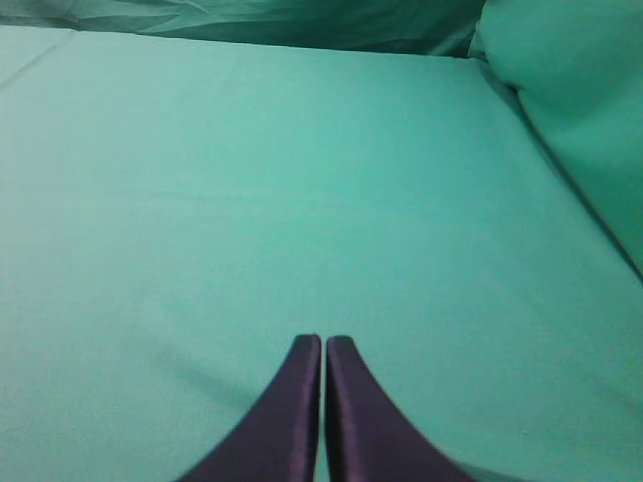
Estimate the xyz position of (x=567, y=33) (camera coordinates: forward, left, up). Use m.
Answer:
(0.422, -0.207, 0.161)

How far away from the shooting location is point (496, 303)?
0.300 metres

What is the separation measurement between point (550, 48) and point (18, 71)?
0.562m

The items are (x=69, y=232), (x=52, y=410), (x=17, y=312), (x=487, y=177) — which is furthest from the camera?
(x=487, y=177)

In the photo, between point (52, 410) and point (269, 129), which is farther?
point (269, 129)

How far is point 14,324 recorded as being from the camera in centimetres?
28.1

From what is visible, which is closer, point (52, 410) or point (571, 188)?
point (52, 410)

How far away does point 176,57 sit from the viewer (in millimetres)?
610

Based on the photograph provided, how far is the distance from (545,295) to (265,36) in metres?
0.526

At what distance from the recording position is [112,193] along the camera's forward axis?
38.3 centimetres

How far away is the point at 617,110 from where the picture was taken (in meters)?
0.359

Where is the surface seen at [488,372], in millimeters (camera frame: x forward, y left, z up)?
(262, -87, -79)

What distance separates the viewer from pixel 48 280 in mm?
308

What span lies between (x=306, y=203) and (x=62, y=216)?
177 mm

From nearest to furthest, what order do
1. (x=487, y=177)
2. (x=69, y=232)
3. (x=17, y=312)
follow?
(x=17, y=312) → (x=69, y=232) → (x=487, y=177)

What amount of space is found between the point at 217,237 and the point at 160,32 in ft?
1.543

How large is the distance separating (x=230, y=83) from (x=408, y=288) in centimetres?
35.1

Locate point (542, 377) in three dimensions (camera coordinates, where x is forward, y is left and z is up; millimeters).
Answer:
(260, -114, -81)

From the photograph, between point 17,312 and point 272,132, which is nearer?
point 17,312

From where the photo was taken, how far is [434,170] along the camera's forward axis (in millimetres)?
419

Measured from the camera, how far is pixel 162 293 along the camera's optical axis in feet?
0.992

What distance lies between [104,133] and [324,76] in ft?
0.819

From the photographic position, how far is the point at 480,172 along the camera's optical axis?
418 mm
